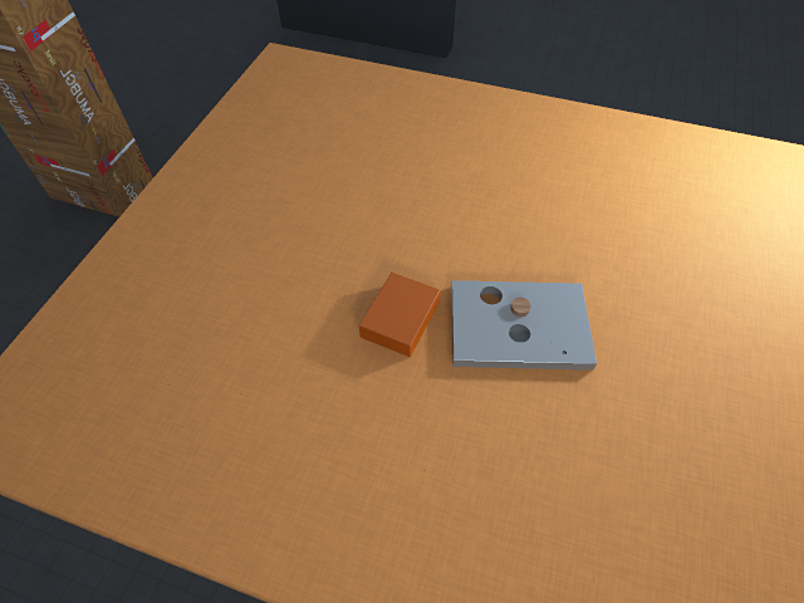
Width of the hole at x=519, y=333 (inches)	1
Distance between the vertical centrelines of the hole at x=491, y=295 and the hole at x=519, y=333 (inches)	2
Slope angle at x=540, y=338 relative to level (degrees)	0
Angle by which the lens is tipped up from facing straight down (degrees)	35
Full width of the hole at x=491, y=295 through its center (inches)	1
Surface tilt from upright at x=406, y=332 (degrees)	90
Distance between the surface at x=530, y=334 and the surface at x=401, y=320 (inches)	6
